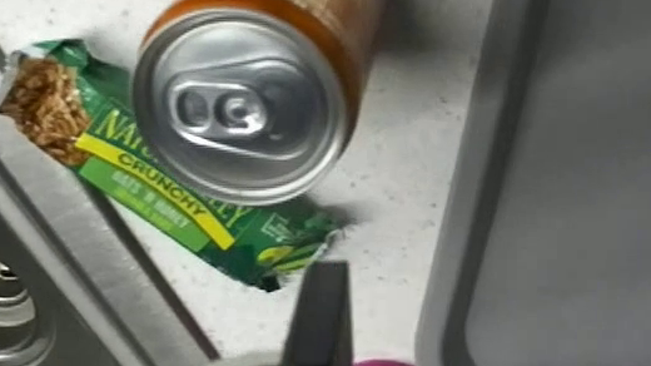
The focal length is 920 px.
<question>Please verify whether the lens is less than 0.1 metres from pixel x=142, y=83. Answer yes or no.</question>
<answer>No.</answer>
<question>Estimate the distance from the camera to pixel x=411, y=6. Give it in m. Number only.</question>
<answer>0.314</answer>
<question>How far does pixel x=112, y=209 lie from the point of view of this shot in m? Number only.</question>
<answer>0.379</answer>
<question>Tell me the depth offset from pixel x=309, y=139 to pixel x=498, y=336. Give it in m. Number only.</question>
<answer>0.153</answer>
<question>please estimate depth for pixel x=75, y=67
Give it in m. Number only.</question>
<answer>0.332</answer>
<question>How far away does pixel x=114, y=63 sit from the point where this was shot in m? Number only.</question>
<answer>0.347</answer>
